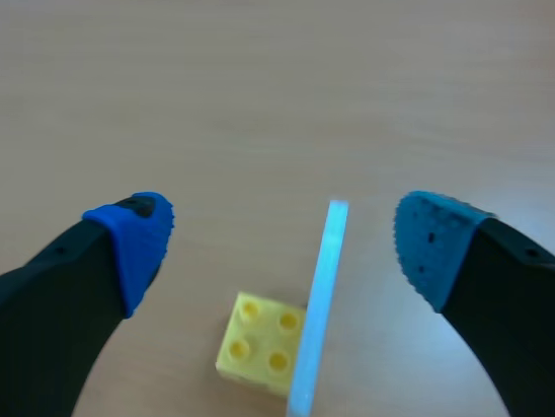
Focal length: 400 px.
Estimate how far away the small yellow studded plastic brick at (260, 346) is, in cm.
14.9
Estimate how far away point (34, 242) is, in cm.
20.8
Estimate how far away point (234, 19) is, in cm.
30.8
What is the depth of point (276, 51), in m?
0.283
